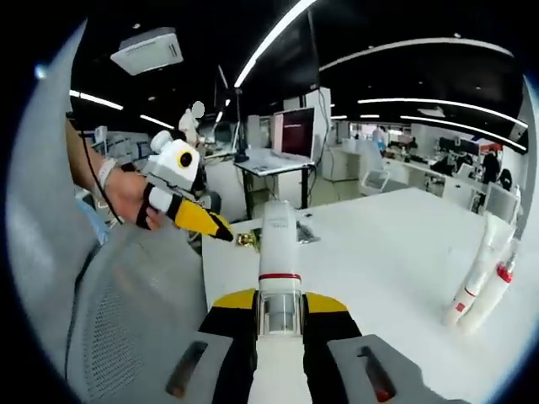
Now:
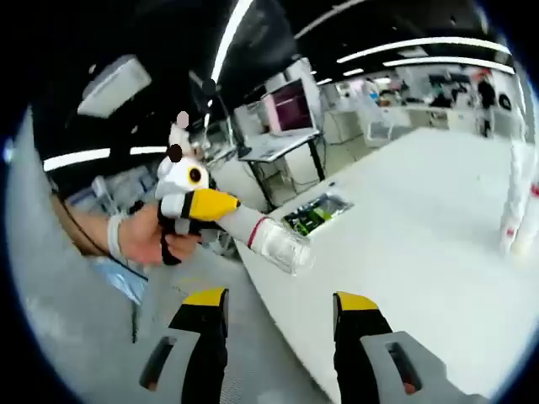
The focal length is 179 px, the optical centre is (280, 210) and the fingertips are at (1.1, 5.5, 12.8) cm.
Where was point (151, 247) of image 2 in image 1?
[131, 205]
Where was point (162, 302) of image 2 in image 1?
[122, 251]
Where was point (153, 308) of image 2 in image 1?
[111, 253]
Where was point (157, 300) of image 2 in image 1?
[118, 247]
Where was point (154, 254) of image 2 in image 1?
[131, 211]
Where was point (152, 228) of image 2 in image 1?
[138, 196]
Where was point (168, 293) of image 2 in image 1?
[130, 245]
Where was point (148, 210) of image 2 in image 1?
[139, 177]
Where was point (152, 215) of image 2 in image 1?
[141, 186]
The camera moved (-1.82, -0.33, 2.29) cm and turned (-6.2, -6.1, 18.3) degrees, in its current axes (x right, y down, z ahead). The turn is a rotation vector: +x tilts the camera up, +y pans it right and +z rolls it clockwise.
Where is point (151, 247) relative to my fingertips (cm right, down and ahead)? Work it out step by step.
In image 1: (131, 205)
Lens distortion: too large to triangulate
Depth by eye ≈ 20.3 cm
Right of the camera ≈ -18.5 cm
Down from the camera ≈ 5.2 cm
From the fingertips = (right, down, depth) - fingertips = (-18.5, 5.2, 20.3) - (1.1, 5.5, 12.8) = (-19.6, -0.3, 7.5) cm
Between the fingers? no
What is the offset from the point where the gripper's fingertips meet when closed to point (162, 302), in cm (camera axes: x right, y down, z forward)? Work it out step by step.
In image 1: (122, 251)
Lens distortion: too large to triangulate
Depth by eye ≈ 18.8 cm
Right of the camera ≈ -16.7 cm
Down from the camera ≈ 13.0 cm
From the fingertips = (right, down, depth) - fingertips = (-16.7, 13.0, 18.8) - (1.1, 5.5, 12.8) = (-17.8, 7.5, 6.0) cm
Between the fingers? no
